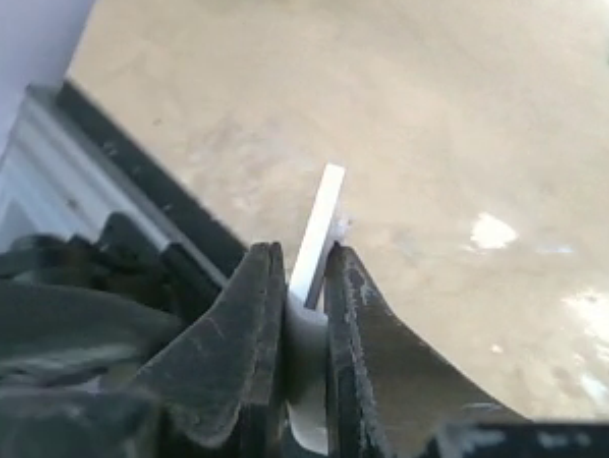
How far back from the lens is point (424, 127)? It's roughly 46.2 centimetres from the lens.
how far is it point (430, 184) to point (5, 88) They're about 46.3 centimetres apart.
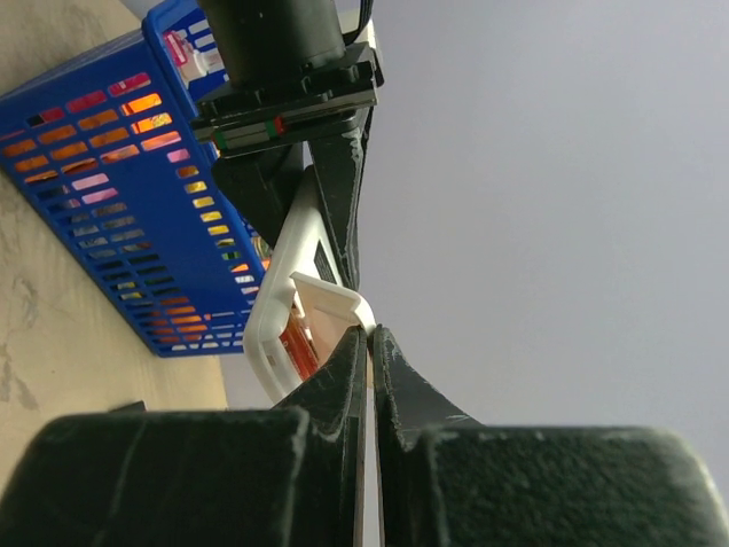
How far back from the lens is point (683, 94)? It's roughly 65.6 centimetres from the lens.
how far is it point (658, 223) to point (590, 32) They're about 31.2 centimetres apart.
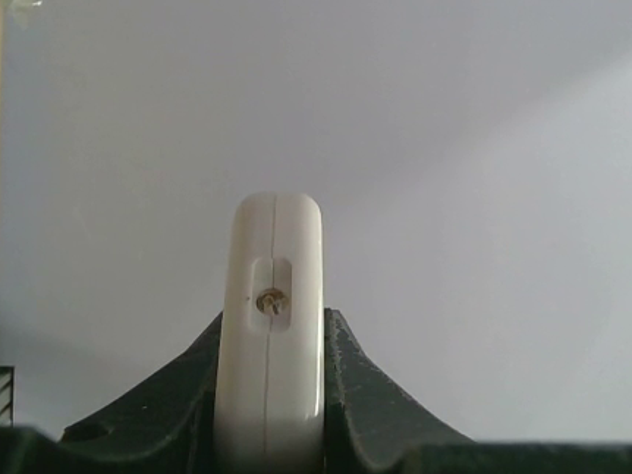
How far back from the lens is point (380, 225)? It's roughly 78.6 centimetres from the lens.
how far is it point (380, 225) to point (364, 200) They're about 4.1 centimetres apart.
